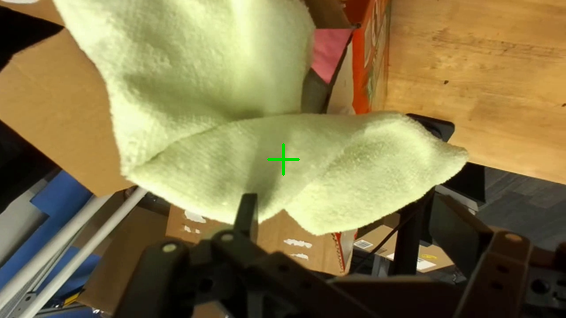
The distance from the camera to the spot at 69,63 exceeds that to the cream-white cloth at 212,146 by seven inches.
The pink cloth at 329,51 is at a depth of eight inches.
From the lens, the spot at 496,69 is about fifteen inches away.
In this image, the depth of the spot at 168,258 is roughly four inches.
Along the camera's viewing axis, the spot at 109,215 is forty-six inches out.
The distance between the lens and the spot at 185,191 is six inches.
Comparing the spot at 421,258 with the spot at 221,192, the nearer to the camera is the spot at 221,192.
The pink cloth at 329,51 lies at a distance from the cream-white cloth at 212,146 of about four inches.
